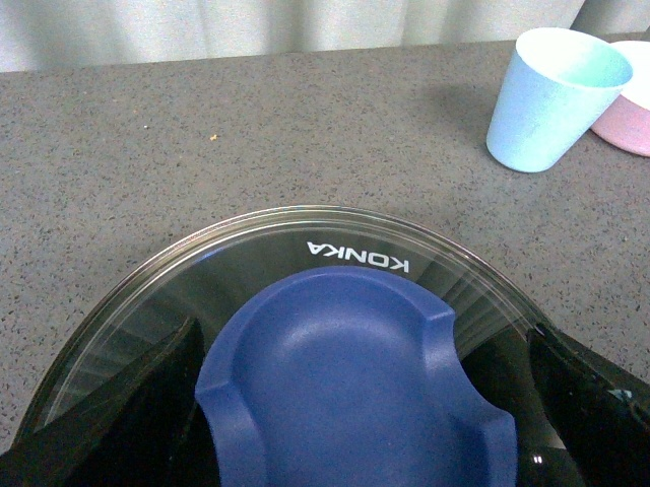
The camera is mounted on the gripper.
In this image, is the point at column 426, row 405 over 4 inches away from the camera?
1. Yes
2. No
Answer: 2.
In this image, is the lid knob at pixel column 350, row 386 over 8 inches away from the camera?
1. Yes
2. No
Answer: 2.
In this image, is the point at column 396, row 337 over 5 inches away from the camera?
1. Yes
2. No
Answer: 2.
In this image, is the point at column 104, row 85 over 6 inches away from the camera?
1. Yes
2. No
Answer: 1.
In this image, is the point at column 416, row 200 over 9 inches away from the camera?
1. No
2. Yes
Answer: 2.
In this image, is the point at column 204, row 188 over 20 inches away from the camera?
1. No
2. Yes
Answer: 1.
